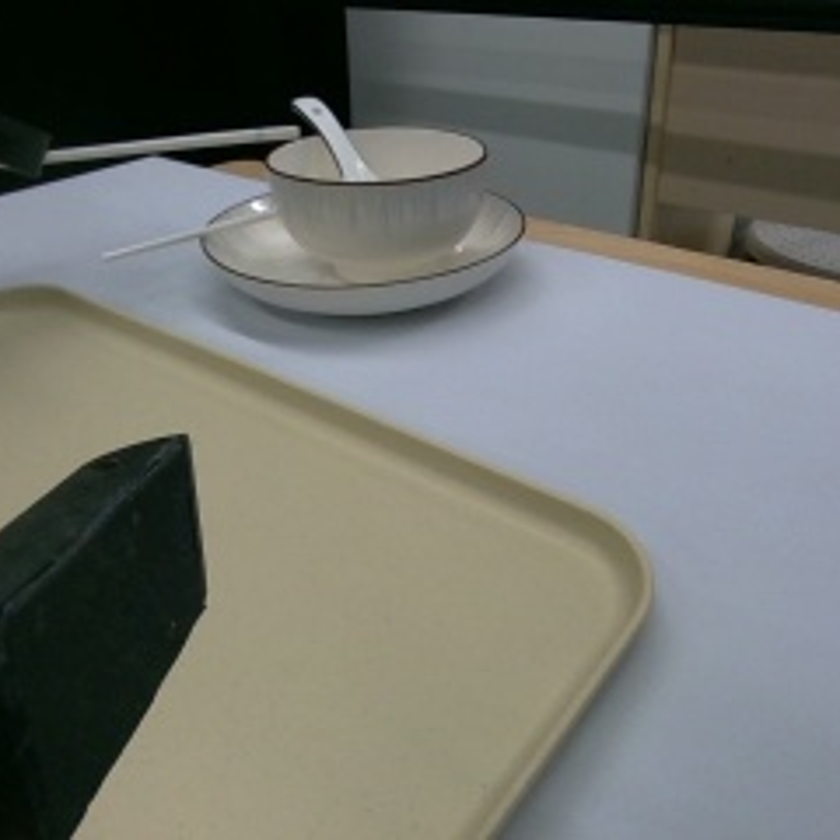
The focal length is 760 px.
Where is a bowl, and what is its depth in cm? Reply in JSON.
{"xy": [379, 225], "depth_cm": 36.5}
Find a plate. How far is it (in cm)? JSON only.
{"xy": [257, 253], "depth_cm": 43.5}
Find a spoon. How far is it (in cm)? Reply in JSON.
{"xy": [309, 106], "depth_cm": 44.1}
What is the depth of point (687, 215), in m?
1.653
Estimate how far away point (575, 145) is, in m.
1.537
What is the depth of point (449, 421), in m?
0.311
